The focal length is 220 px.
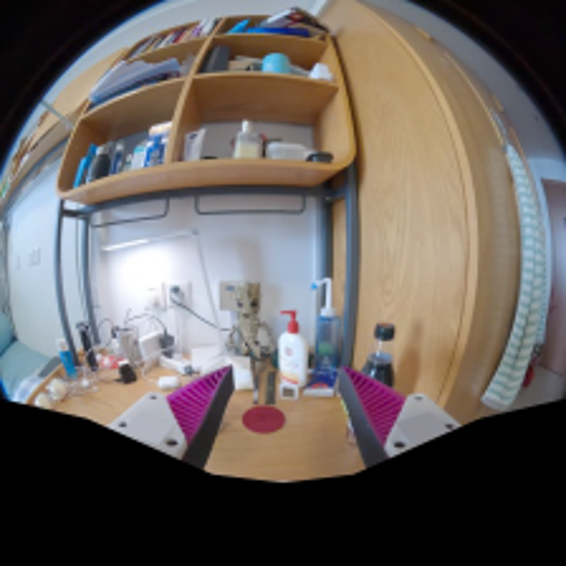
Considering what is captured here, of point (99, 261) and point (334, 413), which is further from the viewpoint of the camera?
point (99, 261)

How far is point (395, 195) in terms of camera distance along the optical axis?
37.9 cm

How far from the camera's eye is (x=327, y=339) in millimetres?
580

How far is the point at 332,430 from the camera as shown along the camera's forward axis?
0.354 meters

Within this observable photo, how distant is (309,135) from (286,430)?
35.00 inches

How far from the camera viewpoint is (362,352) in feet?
1.752

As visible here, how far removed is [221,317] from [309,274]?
1.081ft

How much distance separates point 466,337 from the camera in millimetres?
227

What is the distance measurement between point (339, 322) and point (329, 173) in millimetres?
389

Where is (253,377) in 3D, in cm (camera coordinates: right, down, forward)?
(-8.3, 26.1, 55.7)

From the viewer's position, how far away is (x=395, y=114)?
0.311 m

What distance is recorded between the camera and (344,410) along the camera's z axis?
41.1 cm

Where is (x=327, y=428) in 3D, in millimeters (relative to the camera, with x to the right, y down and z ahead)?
(85, 291, 362)

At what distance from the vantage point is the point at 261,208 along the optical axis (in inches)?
27.20

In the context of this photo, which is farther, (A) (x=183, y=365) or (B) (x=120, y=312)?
(B) (x=120, y=312)

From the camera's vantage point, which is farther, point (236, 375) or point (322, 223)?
point (322, 223)

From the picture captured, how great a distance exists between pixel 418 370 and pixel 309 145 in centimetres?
75.9

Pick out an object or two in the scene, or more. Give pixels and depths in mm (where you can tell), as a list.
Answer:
- dark bottle (382, 352): 260 mm
- round dark red coaster (264, 420): 389 mm
- small brownish glass-like vessel (264, 377)
- wooden desk (304, 445): 318 mm
